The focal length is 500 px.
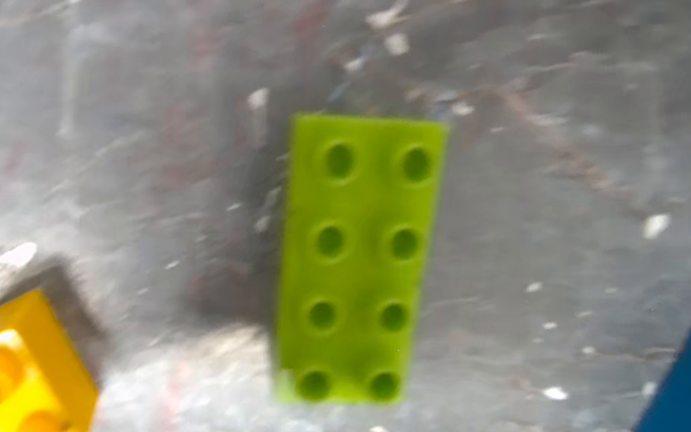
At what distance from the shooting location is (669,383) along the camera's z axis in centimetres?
16.0

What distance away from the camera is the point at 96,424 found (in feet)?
0.393

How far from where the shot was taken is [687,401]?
0.155 m

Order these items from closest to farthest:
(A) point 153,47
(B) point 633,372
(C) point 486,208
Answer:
(A) point 153,47 < (C) point 486,208 < (B) point 633,372

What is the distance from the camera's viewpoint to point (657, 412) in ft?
0.525

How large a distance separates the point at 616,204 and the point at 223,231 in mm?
97

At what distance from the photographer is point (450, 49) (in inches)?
4.69

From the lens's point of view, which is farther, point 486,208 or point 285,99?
point 486,208

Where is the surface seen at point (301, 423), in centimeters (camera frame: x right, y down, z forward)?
(-1.3, 5.2, 13.5)

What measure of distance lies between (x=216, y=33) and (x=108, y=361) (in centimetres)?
7.8

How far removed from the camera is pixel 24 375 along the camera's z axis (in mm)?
92

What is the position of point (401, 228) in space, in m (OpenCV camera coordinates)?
(0.010, 0.002, 0.112)

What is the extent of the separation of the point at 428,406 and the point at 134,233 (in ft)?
0.294

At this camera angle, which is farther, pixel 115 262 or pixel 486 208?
pixel 486 208

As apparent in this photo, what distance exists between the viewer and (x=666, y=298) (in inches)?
6.05

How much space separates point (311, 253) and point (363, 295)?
1.6 centimetres

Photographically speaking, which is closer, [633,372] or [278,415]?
[278,415]

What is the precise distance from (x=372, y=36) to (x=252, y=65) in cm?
2.7

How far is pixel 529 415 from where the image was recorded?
15.3 cm

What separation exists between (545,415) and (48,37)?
0.156 meters

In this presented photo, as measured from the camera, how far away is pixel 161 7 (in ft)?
0.325

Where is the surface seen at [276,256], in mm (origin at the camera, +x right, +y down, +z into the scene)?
(-18, 9, 121)

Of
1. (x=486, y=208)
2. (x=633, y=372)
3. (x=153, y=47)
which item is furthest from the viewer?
(x=633, y=372)
